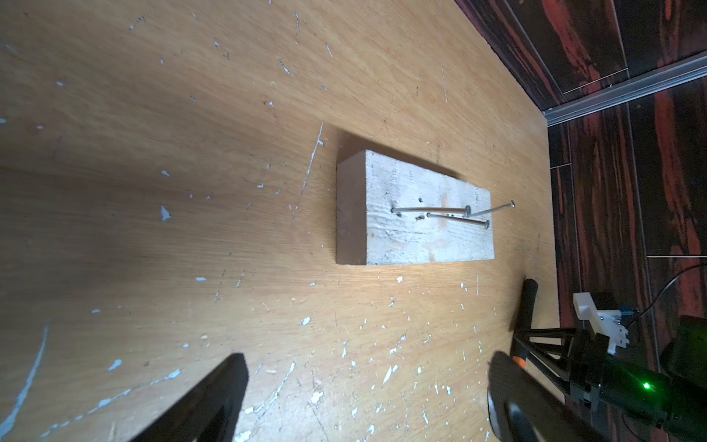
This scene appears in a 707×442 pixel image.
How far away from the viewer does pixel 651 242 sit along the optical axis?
1.696 ft

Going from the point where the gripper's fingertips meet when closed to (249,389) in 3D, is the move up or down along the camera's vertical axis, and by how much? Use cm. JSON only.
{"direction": "down", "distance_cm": 4.6}

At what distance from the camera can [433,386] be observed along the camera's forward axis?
0.266 meters

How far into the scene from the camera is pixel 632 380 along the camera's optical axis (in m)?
0.284

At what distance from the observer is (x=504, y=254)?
407 mm

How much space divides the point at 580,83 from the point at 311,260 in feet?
2.408

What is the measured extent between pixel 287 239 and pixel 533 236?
51.5 cm

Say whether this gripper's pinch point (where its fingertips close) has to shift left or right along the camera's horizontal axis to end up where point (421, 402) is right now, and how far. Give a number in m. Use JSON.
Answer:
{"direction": "right", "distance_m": 0.061}

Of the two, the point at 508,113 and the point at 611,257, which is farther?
the point at 611,257

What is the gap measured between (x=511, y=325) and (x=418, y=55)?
1.317 ft

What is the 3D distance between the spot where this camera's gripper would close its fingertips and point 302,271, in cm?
9.8

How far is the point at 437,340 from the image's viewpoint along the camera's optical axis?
0.277 m

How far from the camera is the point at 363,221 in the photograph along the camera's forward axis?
0.176 metres

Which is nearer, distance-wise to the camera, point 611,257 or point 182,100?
point 182,100

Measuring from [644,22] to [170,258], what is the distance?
2.391 feet

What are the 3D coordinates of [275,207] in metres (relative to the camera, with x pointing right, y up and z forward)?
(-0.059, 0.010, 0.173)

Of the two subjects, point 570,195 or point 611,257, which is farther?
point 570,195

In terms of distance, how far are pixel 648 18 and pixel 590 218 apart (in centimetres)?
36.6

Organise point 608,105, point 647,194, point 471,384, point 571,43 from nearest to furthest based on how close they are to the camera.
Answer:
1. point 471,384
2. point 571,43
3. point 647,194
4. point 608,105

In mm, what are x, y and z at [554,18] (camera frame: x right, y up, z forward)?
(325, 323, 416)

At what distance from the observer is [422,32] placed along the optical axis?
0.308m

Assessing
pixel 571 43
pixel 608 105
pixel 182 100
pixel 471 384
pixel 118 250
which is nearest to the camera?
pixel 118 250

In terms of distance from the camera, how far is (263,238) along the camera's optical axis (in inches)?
6.52

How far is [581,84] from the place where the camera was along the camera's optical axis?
568mm

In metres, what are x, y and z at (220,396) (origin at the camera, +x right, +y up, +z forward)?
(-0.045, -0.052, 0.079)

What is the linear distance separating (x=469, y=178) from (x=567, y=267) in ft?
1.543

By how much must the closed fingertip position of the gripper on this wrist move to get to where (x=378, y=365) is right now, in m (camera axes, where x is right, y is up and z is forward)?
(0.015, -0.068, 0.125)
